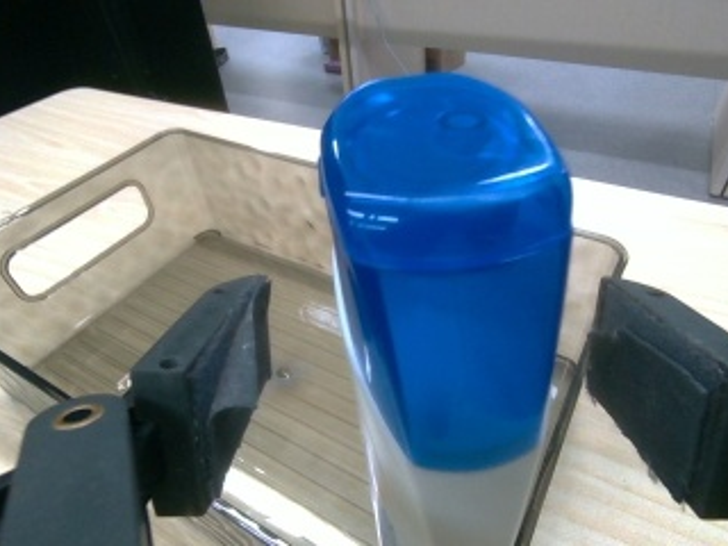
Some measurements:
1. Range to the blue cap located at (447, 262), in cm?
The camera is 5.8cm from the blue cap located at (447, 262).
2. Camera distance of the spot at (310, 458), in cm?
It's 22.0cm away.
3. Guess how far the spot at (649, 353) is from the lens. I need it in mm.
Around 79mm.
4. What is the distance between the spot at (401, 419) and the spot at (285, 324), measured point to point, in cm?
Straight line: 21.6cm.
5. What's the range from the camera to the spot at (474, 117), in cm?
I'd estimate 7.0cm.
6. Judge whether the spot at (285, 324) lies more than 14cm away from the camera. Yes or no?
Yes
